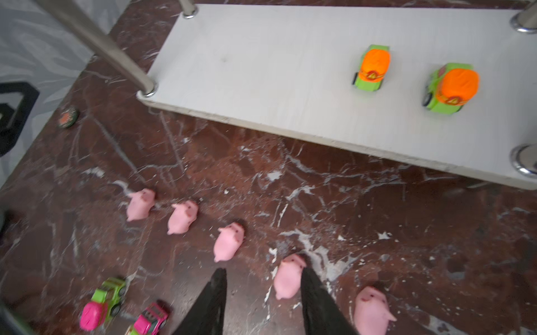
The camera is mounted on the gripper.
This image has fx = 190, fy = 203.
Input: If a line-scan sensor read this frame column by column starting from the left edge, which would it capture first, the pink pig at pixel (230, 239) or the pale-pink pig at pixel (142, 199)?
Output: The pale-pink pig
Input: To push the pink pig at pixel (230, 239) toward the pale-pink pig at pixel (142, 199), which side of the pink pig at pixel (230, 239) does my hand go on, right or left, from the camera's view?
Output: Right
